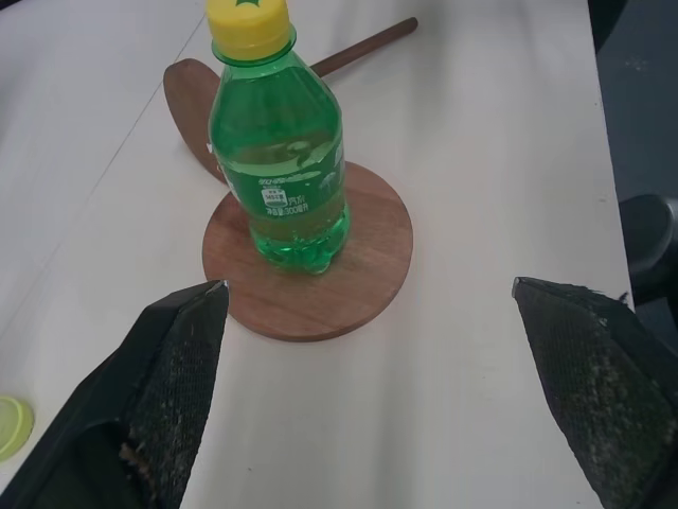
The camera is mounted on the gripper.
Question: The bottle — depth? A rough figure will do.
Answer: It's 18 centimeters away.

Question: Check whether the distance from the camera to pixel (48,234) is below 10 centimeters. (Y/N)
Answer: N

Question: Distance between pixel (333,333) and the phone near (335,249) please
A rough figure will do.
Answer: I can't find the phone in this picture.

